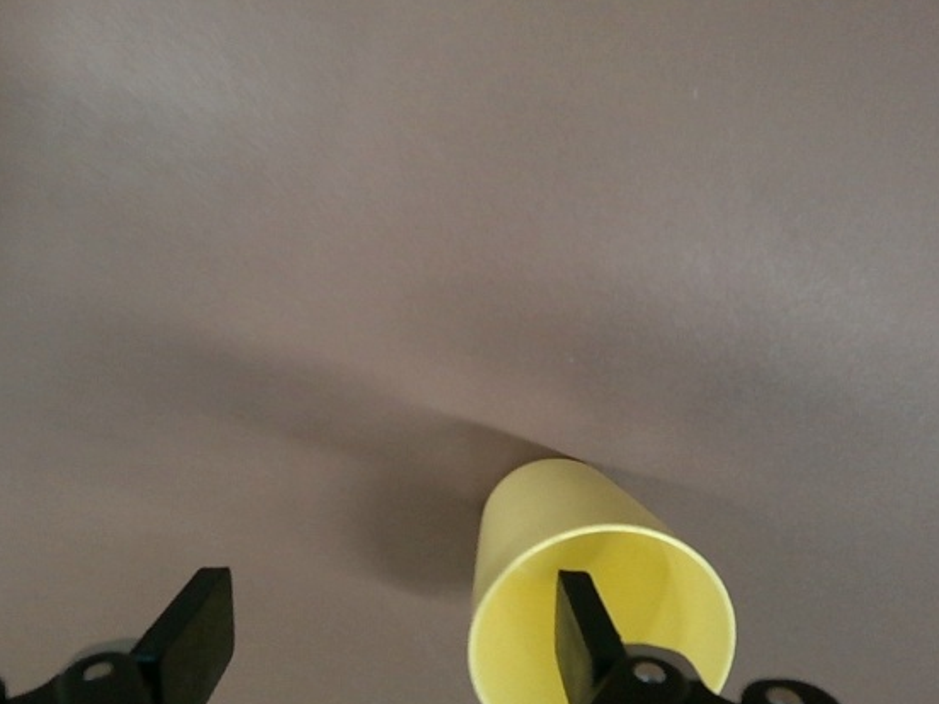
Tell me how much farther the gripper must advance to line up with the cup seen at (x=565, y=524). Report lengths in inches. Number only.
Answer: 0.5
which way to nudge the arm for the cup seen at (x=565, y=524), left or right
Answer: right
